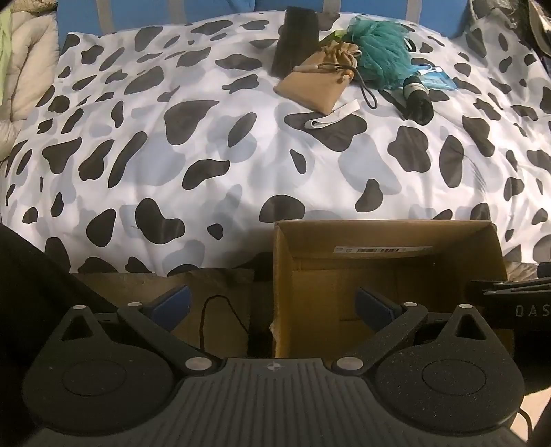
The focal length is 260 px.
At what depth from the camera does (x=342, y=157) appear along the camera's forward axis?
11.30 inches

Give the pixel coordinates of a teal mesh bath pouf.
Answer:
[378,51]

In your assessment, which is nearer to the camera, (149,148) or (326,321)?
(149,148)

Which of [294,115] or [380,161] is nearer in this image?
[380,161]

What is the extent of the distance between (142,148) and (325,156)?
23.7cm

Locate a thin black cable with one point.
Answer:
[202, 324]

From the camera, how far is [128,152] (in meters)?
0.302

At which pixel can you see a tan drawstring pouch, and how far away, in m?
(315,80), 0.322 m

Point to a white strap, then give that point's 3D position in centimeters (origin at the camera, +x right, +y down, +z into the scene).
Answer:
[332,116], at (7.8, -14.9, 30.8)

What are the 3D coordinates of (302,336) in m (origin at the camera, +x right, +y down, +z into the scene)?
(0.041, 0.150, 0.338)

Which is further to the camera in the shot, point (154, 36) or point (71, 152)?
point (154, 36)

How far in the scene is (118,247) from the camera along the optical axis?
1.031ft

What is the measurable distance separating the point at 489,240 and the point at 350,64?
296 mm

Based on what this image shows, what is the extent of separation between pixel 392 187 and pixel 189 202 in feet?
0.790

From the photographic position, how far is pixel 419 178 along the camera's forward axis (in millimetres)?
279

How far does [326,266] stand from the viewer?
36.9 centimetres

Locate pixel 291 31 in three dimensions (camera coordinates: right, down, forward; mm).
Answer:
(27, -306, 309)

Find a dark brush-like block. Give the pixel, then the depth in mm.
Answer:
(293, 41), 318 mm

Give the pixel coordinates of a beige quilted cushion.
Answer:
[24, 79]

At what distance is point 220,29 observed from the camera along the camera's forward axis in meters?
0.458

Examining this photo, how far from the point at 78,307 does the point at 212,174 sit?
0.751ft

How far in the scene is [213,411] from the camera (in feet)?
0.142

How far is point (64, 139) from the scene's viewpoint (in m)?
0.334
